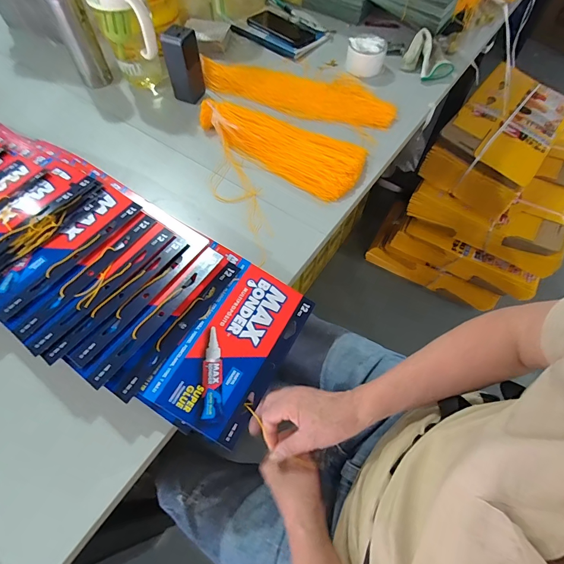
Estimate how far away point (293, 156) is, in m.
0.659
